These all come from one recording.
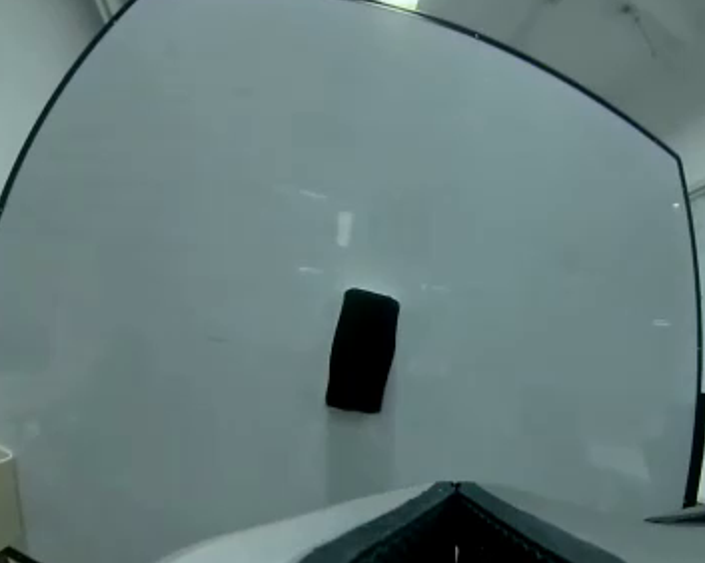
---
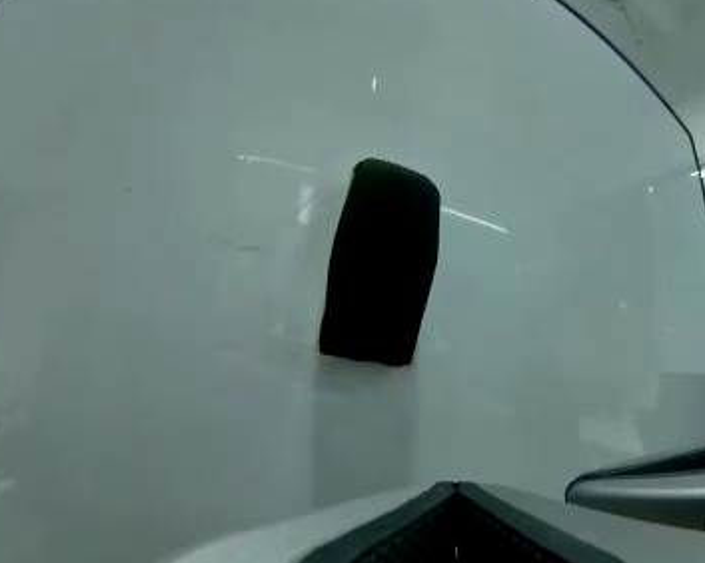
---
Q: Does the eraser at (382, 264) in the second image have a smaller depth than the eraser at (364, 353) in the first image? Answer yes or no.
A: yes
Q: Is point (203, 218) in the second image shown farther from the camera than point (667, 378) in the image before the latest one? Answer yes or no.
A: no
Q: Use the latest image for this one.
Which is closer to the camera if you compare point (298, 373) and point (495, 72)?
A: point (298, 373)
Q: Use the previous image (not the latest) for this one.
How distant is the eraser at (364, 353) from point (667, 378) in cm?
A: 50.8
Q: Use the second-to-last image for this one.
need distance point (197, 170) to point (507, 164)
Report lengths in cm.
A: 37.6
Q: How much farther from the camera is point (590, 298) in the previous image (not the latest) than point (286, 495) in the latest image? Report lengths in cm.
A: 18.0
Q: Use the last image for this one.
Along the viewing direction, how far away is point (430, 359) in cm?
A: 17.7
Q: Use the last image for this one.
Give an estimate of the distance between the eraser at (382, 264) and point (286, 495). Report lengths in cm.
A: 14.2
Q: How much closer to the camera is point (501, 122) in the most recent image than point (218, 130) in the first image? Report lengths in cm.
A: 11.4
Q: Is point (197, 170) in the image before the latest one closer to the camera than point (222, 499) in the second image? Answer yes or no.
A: no
